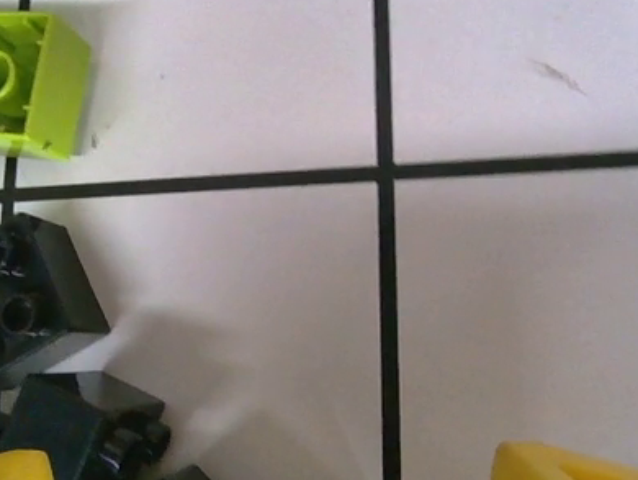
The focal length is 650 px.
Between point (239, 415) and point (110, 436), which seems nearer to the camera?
point (110, 436)

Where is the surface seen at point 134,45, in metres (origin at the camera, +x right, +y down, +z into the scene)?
(-0.049, -0.052, 0.167)

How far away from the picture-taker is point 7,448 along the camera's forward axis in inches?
4.81

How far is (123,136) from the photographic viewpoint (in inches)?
6.43

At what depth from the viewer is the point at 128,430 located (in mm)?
130

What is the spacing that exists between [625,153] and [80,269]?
0.419ft

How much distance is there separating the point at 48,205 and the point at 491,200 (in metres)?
0.110

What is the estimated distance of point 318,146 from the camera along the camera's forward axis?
154mm

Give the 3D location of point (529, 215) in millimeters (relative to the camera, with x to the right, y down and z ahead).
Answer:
(45, -5, 144)

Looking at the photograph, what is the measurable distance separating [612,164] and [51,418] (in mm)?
127

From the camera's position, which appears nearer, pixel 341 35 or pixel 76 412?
pixel 76 412

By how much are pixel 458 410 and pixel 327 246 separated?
1.78 inches

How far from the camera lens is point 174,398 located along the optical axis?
5.89 inches

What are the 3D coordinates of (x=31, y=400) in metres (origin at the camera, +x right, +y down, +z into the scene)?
(-0.057, 0.032, 0.123)

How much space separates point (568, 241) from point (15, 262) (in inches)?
4.74

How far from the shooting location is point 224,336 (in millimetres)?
150

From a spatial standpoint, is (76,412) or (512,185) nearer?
(76,412)

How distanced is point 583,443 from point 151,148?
0.118 meters

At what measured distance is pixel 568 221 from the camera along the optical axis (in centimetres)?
14.2

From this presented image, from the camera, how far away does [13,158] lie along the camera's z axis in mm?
168

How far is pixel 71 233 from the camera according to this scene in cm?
16.1
